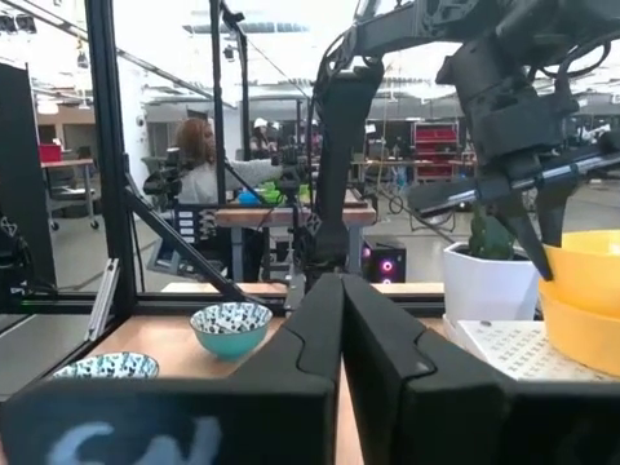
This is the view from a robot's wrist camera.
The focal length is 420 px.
- Give me the direct distance from the surface at (212, 434) to the surface at (410, 114).
- That's roughly 529.3cm.
- Please report the distance between the lens and the surface at (140, 44).
- About 462.0cm from the camera.
- What distance is the surface at (532, 178) from the camera at?
- Somewhere near 33.8cm.
- Estimate the distance between the camera and the surface at (212, 434).
- About 3.7cm.
